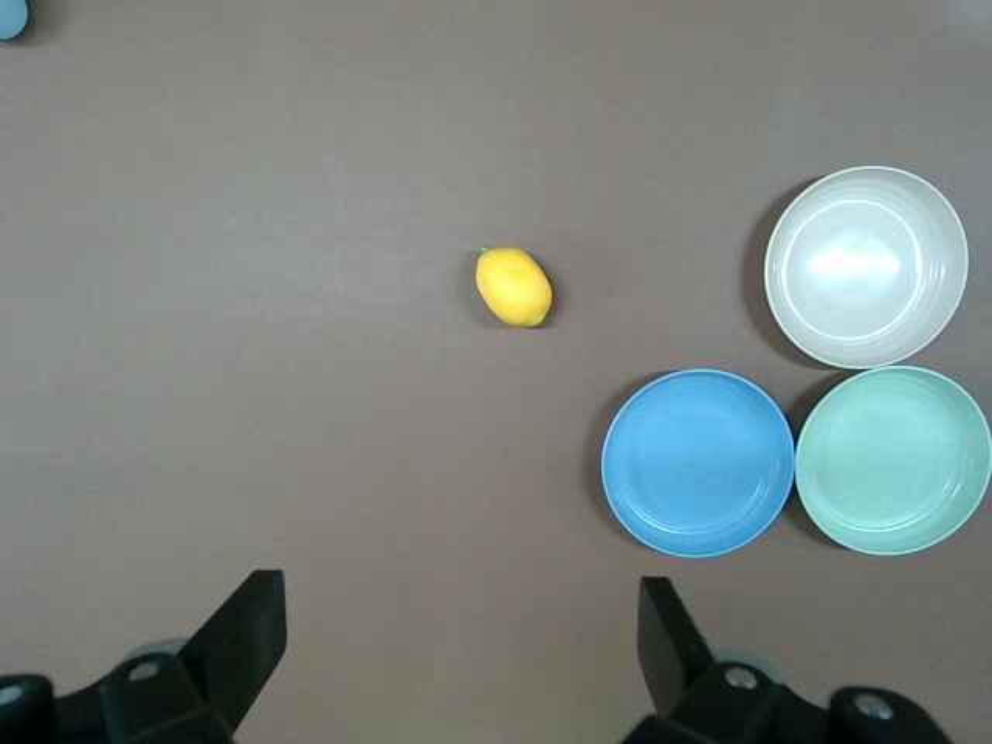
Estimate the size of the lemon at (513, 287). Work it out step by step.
Real span ≈ 7.4 cm
Opposite edges: (513, 247), (513, 324)
Span in pixels = 324 - 247 = 77 px
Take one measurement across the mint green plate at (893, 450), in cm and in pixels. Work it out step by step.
Real span ≈ 19.7 cm
Opposite edges: (893, 366), (893, 554)
Span in pixels = 554 - 366 = 188 px
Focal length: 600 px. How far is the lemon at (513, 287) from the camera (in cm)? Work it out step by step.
Distance = focal length * real span / span in pixels = 600 * 7.4 / 77 = 57.7 cm
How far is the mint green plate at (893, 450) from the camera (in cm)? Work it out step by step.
Distance = focal length * real span / span in pixels = 600 * 19.7 / 188 = 62.9 cm
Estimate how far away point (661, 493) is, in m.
0.638
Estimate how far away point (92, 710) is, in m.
0.100
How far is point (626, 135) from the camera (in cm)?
60.6
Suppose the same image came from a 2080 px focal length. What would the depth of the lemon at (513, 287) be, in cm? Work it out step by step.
Distance = focal length * real span / span in pixels = 2080 * 7.4 / 77 = 199.9 cm
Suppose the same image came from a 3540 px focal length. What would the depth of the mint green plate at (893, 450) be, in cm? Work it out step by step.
Distance = focal length * real span / span in pixels = 3540 * 19.7 / 188 = 370.9 cm
